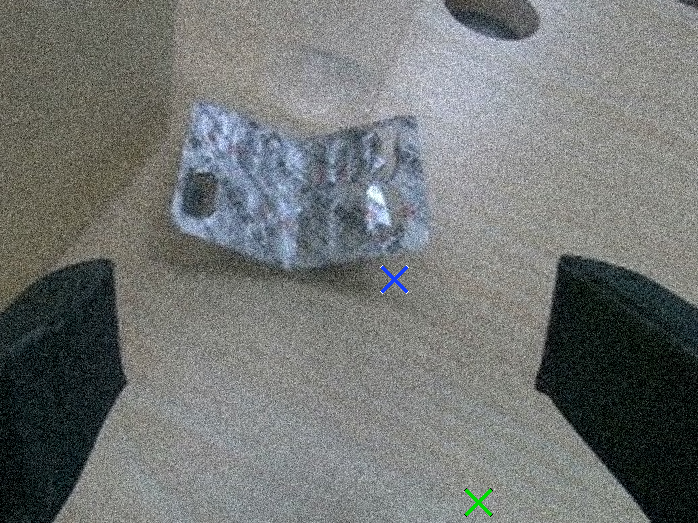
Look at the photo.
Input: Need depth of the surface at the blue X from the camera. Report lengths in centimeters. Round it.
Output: 20 cm
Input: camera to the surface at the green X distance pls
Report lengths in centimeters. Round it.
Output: 17 cm
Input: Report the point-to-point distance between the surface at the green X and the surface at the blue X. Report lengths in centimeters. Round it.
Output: 7 cm
